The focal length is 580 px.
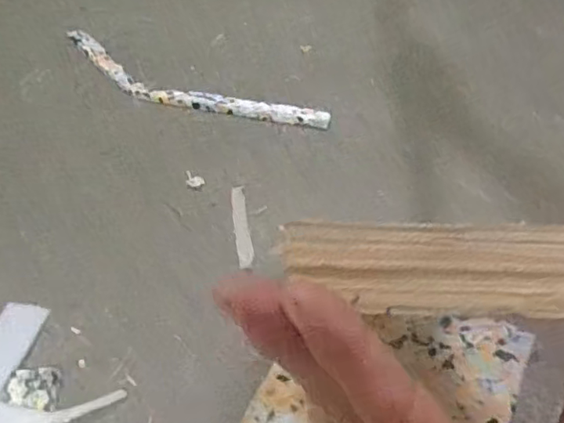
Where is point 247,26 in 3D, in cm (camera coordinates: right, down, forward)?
(-6.0, -32.9, 102.7)

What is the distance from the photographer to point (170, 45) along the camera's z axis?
0.984 metres

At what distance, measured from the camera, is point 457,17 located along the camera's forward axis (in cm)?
101.7

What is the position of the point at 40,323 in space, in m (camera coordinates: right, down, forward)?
(-0.268, 0.125, 0.643)

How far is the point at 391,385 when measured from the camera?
15.6 cm

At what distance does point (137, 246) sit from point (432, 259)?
59.9 cm

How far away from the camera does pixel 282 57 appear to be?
0.960 metres

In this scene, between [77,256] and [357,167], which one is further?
[357,167]

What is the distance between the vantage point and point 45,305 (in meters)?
0.664

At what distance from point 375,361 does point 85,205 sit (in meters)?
0.675

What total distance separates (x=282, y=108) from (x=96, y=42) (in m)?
0.366

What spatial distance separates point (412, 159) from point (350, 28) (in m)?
0.343

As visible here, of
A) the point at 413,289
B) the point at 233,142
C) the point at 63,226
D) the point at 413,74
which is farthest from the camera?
the point at 413,74

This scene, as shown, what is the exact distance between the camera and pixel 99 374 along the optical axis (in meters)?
0.597

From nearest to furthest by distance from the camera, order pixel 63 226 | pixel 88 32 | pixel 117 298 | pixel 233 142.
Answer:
1. pixel 117 298
2. pixel 63 226
3. pixel 233 142
4. pixel 88 32

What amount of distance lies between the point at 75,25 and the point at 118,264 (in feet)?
1.756

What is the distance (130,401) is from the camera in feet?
1.905

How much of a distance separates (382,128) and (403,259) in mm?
683

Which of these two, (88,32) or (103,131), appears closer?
(103,131)

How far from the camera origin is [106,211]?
2.488 feet

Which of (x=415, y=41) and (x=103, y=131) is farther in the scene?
(x=415, y=41)

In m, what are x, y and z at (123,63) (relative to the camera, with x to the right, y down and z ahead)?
(-0.259, -0.241, 0.946)

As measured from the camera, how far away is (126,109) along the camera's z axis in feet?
2.849
